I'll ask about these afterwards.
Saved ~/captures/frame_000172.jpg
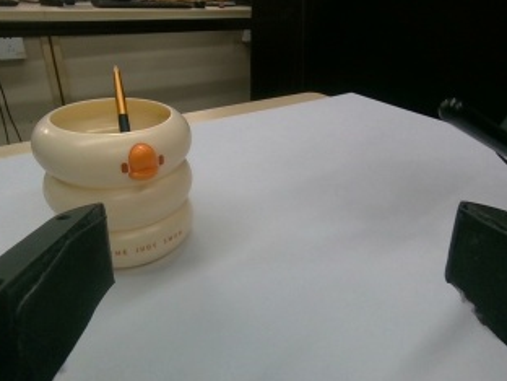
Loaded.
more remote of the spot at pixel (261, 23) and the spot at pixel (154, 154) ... the spot at pixel (261, 23)
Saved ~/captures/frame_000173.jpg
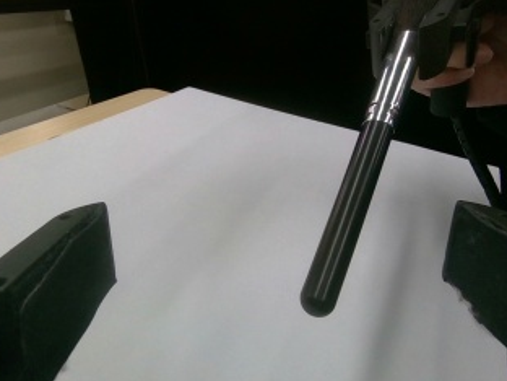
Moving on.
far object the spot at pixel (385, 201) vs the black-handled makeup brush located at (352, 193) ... the spot at pixel (385, 201)
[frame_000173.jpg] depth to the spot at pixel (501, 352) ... 23.4 centimeters
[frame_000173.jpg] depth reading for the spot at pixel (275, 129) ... 51.1 centimeters
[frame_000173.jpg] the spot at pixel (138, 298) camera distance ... 24.4 centimeters
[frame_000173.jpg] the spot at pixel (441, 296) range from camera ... 26.9 centimeters
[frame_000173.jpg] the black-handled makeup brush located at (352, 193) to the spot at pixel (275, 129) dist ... 39.5 centimeters
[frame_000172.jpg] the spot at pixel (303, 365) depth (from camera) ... 19.3 centimeters
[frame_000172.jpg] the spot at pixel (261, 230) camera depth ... 29.9 centimeters
